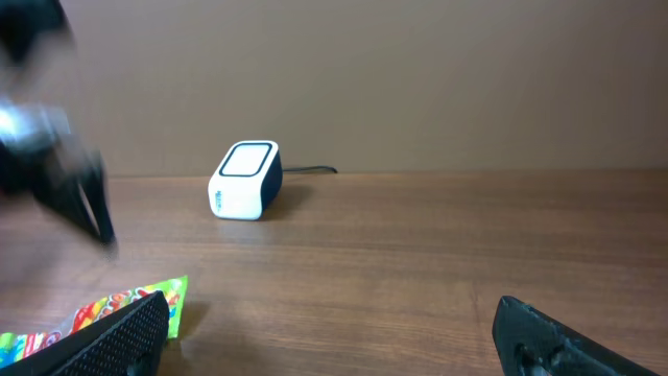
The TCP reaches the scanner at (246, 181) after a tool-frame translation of 5.1 inches to the left, 5.2 inches down and 15.4 inches forward.
